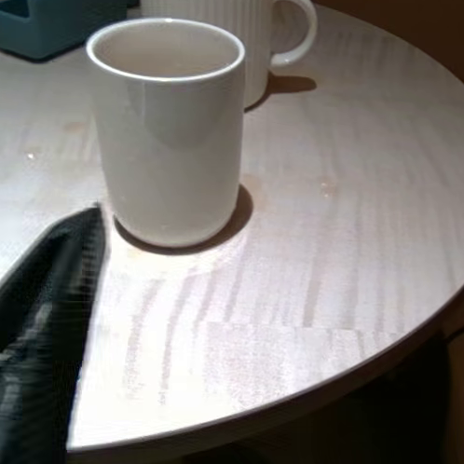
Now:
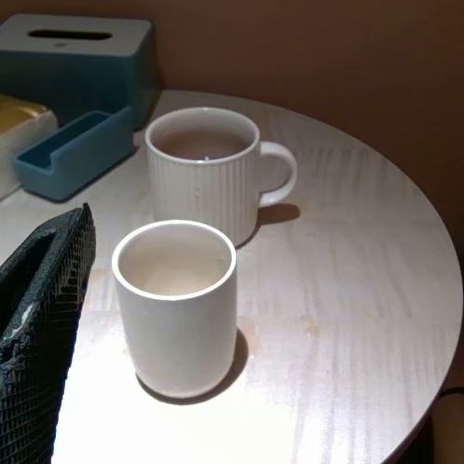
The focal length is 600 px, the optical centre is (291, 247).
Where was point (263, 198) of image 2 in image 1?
[274, 58]
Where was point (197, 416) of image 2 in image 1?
[189, 268]
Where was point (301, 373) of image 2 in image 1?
[317, 230]
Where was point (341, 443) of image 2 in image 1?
[367, 303]
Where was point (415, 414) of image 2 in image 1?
[457, 278]
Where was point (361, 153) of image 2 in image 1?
[386, 39]
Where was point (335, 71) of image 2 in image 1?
out of view
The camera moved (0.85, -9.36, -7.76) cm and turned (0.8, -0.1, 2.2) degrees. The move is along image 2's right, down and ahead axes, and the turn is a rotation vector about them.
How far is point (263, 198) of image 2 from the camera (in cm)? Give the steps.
Same point in image 1: (274, 58)
Lens distortion: small
Corrected for the turn = (274, 58) rotated by (-0.8, 0.1, -2.2) degrees = (268, 68)
Parallax in y = 68 − 198 = -130 px
Pixels from centre = 68 − 247 = -179 px
Depth = (focal length × move down − pixels from centre × move ahead) / parallax = (600 × (-9.36) − (-179) × (-7.76)) / (-130) = (-5616 − 1389.04) / (-130) = -7005.04 / (-130) = 53.9 cm
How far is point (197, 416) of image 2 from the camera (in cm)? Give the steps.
Same point in image 1: (189, 268)
Lens distortion: small
Corrected for the turn = (189, 268) rotated by (-0.8, 0.1, -2.2) degrees = (191, 280)
Parallax in y = 280 − 416 = -136 px
Pixels from centre = 280 − 247 = 33 px
Depth = (focal length × move down − pixels from centre × move ahead) / parallax = (600 × (-9.36) − 33 × (-7.76)) / (-136) = (-5616 − (-256.08)) / (-136) = -5359.92 / (-136) = 39.4 cm
